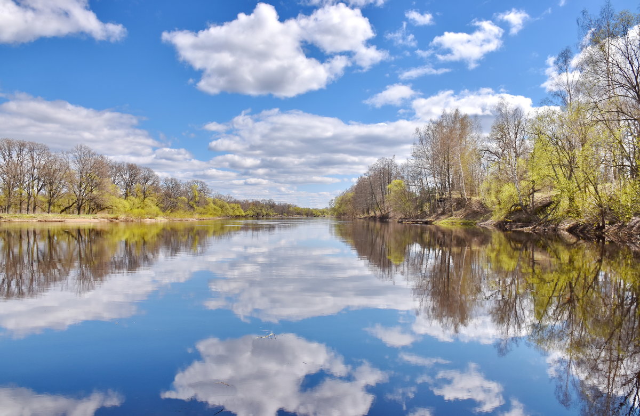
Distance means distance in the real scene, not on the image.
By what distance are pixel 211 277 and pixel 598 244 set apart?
1938 centimetres

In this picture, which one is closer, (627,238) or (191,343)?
(191,343)

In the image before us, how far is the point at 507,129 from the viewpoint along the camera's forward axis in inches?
1554

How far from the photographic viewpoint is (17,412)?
351cm

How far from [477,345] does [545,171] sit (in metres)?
23.7

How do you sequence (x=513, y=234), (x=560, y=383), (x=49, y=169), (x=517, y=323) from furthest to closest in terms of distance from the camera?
(x=49, y=169), (x=513, y=234), (x=517, y=323), (x=560, y=383)

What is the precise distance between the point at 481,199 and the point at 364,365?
4525cm

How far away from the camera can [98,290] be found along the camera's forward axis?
8.52 metres

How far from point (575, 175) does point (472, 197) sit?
2840 cm

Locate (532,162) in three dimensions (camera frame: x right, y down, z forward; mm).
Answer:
(16786, -3590, 27562)

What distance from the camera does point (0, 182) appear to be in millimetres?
56406

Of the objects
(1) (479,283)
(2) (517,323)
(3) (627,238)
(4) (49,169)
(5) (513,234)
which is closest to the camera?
(2) (517,323)

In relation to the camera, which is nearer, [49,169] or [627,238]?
[627,238]

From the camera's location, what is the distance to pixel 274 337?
549 centimetres

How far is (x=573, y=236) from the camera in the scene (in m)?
23.0

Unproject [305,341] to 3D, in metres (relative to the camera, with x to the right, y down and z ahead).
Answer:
(-0.22, 2.05, 5.36)

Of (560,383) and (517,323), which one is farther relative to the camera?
(517,323)

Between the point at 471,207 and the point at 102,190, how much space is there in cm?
6211

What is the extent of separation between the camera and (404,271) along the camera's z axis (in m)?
11.7

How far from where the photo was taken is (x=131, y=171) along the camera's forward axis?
7731cm

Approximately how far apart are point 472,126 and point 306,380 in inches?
2059

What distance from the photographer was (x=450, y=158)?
47500mm

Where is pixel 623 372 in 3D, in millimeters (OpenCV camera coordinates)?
(3821, 2077, 4387)
